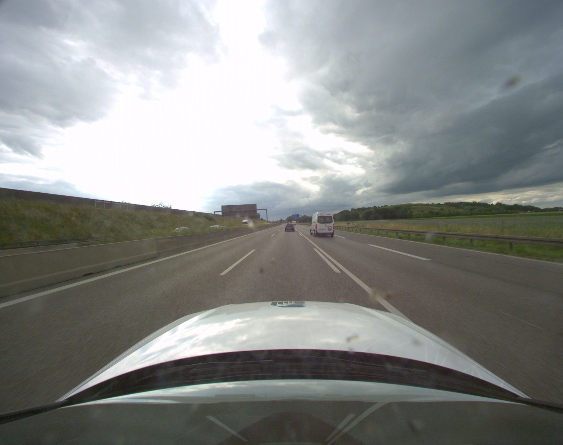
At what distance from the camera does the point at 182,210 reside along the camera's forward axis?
251 ft

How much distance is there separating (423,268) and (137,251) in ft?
35.5

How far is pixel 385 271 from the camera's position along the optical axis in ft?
20.6

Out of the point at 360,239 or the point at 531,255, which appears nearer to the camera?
the point at 531,255

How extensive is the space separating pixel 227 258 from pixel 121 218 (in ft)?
155

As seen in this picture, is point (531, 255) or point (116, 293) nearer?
point (116, 293)

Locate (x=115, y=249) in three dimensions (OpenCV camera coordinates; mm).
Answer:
(-6308, 1021, 7833)

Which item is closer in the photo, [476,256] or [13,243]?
[476,256]

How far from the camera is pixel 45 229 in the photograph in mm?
27488

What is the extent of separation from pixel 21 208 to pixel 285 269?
41.1m

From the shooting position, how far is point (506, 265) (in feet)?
22.3

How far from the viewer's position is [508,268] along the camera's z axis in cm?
632

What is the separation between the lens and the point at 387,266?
23.1 feet

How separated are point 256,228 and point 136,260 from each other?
3294 cm

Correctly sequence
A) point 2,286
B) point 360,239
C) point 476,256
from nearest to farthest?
point 2,286 < point 476,256 < point 360,239

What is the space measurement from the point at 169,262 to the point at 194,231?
23.2 feet

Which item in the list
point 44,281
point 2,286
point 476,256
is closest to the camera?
point 2,286

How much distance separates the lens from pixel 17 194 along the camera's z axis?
1181 inches

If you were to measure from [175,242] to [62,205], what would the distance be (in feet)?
125

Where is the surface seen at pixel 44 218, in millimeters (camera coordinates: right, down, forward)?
(-33400, -341, 29211)

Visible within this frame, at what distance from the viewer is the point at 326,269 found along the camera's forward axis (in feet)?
22.3

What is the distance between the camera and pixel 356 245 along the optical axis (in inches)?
538

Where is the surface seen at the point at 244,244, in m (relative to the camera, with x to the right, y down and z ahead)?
(-2.97, 1.68, 15.37)
